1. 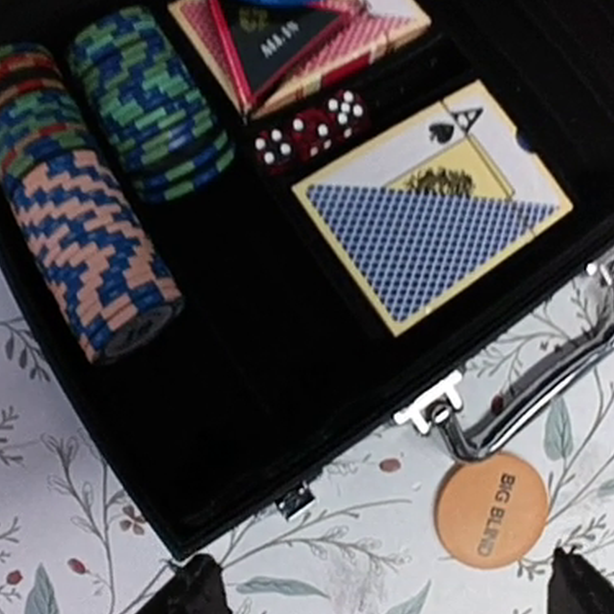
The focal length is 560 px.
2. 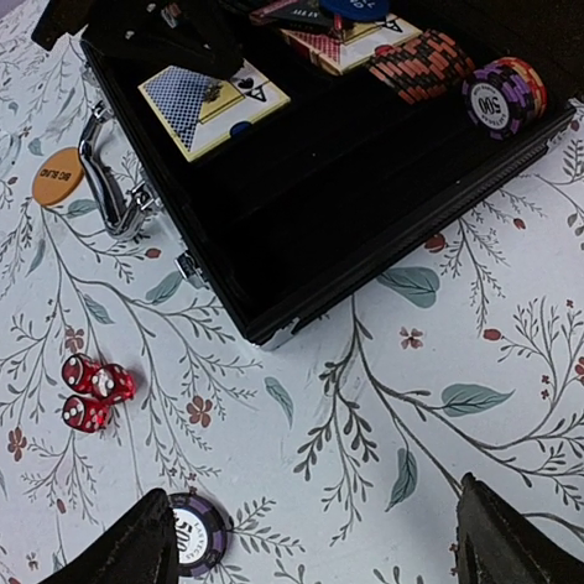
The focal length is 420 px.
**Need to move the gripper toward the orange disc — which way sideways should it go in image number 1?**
right

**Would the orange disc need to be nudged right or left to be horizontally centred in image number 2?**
right

